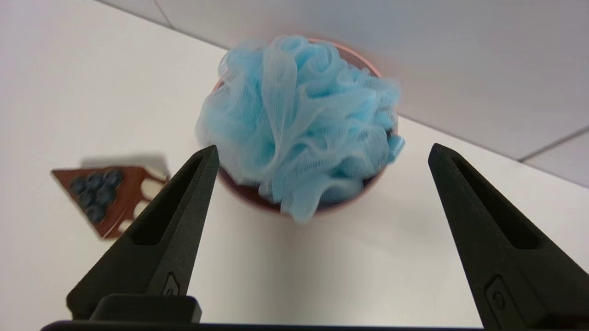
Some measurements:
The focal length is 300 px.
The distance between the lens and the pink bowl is 0.246m.
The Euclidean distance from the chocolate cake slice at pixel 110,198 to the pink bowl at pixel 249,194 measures 0.123m.
